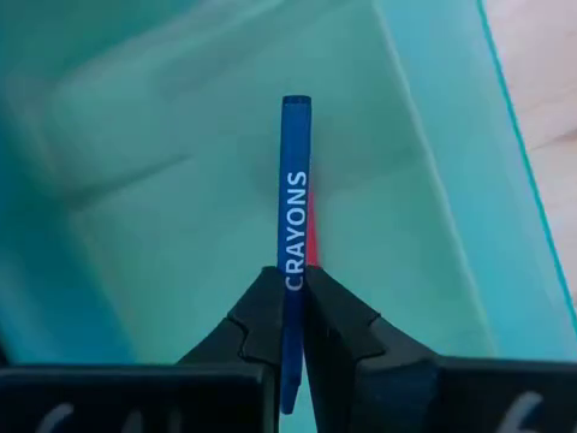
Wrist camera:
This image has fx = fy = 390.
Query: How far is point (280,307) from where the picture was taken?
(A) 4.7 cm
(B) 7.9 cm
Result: (B)
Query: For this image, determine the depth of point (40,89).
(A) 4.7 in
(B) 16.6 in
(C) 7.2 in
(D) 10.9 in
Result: (C)
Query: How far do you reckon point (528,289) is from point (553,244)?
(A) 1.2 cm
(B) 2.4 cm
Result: (B)
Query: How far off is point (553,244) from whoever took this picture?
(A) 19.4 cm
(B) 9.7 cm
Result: (A)
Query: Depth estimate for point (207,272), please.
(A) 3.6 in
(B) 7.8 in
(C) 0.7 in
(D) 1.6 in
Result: (B)
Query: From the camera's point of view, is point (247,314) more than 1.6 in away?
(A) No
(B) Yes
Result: (B)
